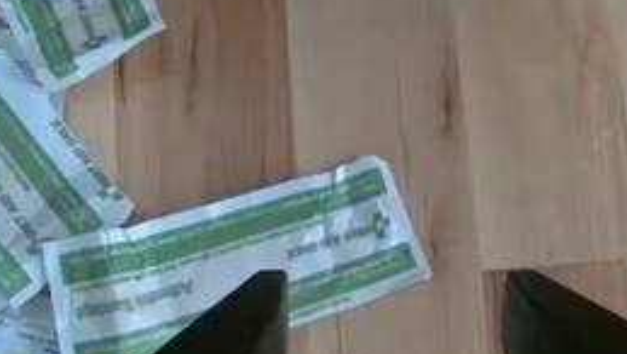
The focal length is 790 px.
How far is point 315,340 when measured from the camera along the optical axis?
0.619 feet

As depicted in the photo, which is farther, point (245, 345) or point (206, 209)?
point (206, 209)

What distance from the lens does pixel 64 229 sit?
18.6 centimetres

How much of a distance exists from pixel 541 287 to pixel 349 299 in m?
0.10

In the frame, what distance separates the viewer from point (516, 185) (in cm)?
19.9

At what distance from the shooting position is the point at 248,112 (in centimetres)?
19.8

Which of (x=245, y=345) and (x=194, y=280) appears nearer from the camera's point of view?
(x=245, y=345)

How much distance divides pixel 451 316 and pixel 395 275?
0.056ft

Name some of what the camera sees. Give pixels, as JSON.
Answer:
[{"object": "bandage strip", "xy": [233, 260]}]

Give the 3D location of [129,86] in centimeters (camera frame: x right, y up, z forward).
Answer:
(-4.6, 2.3, 19.7)

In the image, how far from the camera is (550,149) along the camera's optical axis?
202 millimetres

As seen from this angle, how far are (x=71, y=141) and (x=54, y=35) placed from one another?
27 mm

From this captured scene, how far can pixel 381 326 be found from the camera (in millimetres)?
191

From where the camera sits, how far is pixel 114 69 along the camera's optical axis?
7.76 inches

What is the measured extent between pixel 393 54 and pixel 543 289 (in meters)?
0.12

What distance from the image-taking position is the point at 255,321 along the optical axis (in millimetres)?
88

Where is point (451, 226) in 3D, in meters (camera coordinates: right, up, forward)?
(0.035, -0.012, 0.196)

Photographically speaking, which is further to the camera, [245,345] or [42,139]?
[42,139]
